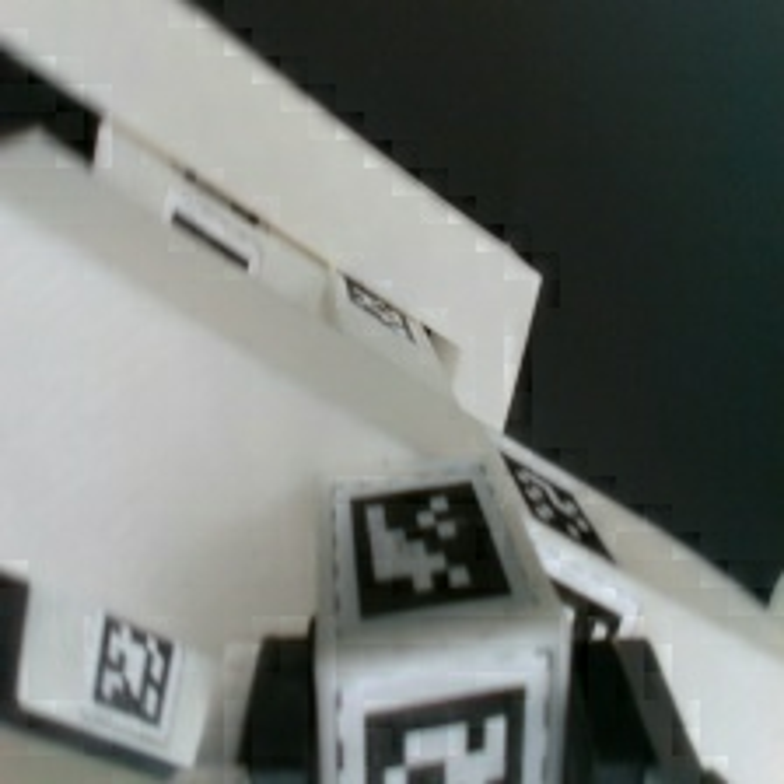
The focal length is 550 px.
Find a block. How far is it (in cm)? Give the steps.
Position in the image: (442, 638)
Edges: (316, 623), (565, 623)
Apparent span = 565 - 316 = 249 px
Real span ≈ 3.0 cm
Distance = focal length * real span / apparent span = 550 * 3.0 / 249 = 6.6 cm
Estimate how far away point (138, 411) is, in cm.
8.6
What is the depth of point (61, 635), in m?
0.16
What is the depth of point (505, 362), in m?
0.18
